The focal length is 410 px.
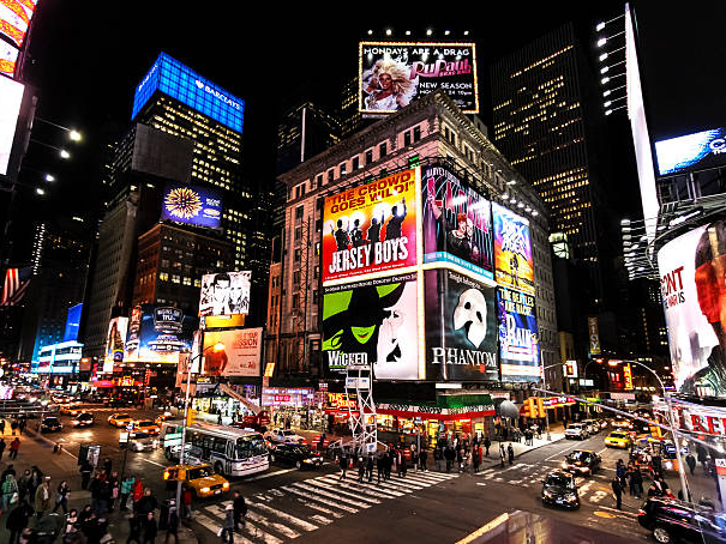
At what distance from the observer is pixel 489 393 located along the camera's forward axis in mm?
43125

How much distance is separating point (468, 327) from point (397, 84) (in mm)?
28428

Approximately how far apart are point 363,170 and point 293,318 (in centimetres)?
2220

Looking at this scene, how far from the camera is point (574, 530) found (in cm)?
1665

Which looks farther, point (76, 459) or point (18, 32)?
point (76, 459)

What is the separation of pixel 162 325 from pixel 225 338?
649 inches

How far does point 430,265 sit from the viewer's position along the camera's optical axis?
38403 mm

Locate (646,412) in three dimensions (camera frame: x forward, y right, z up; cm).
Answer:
(7913, 5446, -2710)

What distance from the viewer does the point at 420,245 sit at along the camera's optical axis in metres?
39.5

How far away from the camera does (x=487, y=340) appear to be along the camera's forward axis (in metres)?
43.6

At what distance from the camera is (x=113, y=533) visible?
53.1 ft

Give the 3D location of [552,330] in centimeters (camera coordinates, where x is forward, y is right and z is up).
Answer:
(7791, 3594, -1102)

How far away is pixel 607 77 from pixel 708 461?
24.9 metres

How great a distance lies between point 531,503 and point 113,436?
38.6 m

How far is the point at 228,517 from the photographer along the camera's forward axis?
585 inches

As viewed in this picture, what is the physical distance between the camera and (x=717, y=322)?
21.3 metres

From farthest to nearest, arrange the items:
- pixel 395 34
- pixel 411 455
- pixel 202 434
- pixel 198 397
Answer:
pixel 198 397 → pixel 395 34 → pixel 411 455 → pixel 202 434

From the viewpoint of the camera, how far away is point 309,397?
46695 millimetres

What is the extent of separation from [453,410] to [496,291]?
1799 centimetres

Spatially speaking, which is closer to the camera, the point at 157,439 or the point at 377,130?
the point at 157,439

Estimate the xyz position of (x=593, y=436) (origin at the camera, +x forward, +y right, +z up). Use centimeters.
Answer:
(5226, 2928, -2096)

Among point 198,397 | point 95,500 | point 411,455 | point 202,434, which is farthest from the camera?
point 198,397

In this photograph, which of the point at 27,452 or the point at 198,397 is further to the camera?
the point at 198,397
